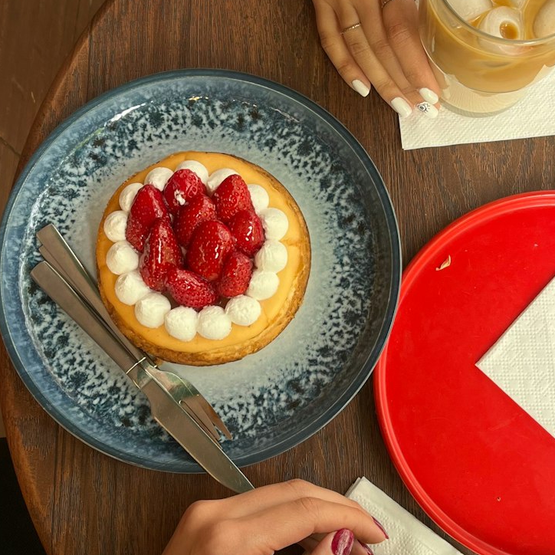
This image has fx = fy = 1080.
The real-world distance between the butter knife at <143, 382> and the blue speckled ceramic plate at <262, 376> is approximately 6 cm.
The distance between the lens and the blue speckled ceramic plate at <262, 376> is 57 cm.
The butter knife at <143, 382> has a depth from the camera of 55 cm.
